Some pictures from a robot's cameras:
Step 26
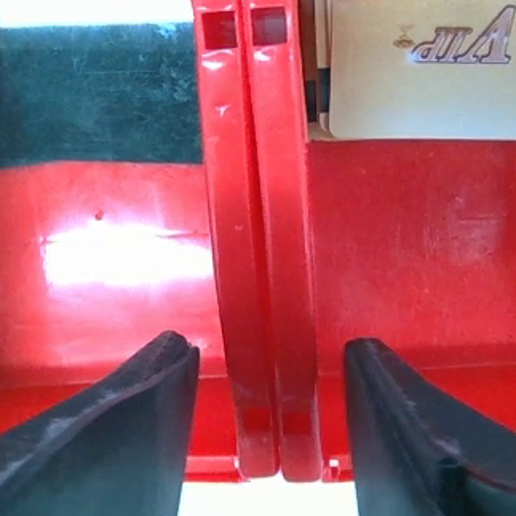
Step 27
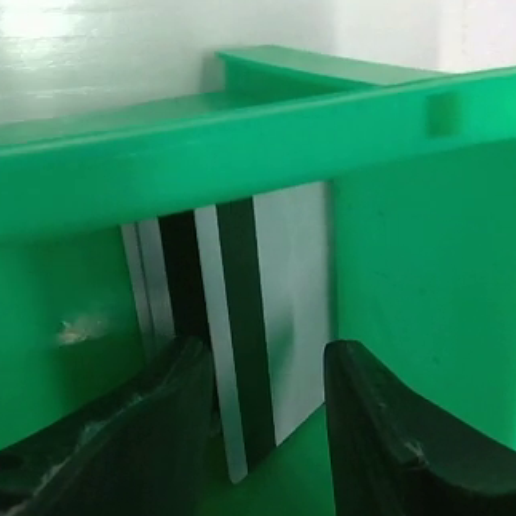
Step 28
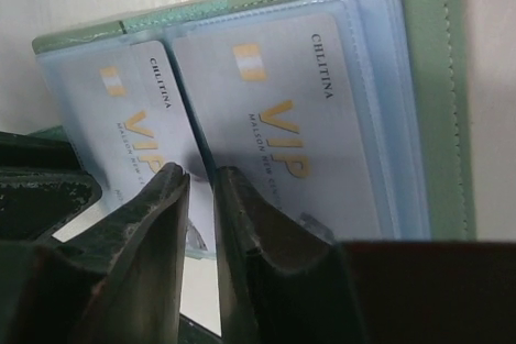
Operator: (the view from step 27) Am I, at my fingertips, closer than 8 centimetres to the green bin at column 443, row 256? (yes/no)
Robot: yes
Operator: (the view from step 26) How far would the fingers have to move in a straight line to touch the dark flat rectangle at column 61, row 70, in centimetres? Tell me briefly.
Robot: 10.4 centimetres away.
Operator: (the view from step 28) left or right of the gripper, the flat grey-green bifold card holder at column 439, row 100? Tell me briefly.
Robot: Right, judging by the image.
